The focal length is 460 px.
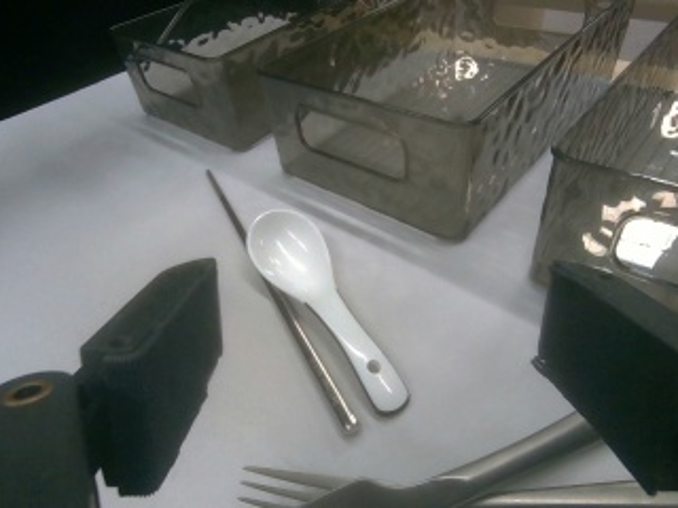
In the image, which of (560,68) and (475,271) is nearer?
(475,271)

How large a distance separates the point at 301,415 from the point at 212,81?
248 millimetres

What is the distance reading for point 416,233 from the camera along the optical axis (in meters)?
0.277

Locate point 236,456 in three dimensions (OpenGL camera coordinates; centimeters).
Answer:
(-4.3, -8.4, -19.0)

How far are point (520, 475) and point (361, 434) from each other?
6.2 cm

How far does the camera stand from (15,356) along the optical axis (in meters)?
0.241

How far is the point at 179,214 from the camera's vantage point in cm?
31.9

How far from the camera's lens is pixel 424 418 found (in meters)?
0.193

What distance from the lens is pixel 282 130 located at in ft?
1.018

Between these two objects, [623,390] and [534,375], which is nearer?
[623,390]

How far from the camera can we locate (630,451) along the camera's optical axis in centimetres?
7.5

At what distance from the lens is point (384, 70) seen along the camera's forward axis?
0.391m

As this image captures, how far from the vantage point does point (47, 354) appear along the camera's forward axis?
0.241 meters

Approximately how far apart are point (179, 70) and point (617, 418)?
367 millimetres

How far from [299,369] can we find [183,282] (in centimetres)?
13.9

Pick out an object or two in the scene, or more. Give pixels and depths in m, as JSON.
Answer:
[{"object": "counter", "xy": [15, 212], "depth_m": 0.342}]

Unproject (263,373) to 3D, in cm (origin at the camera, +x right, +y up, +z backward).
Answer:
(-3.5, -5.7, -21.7)
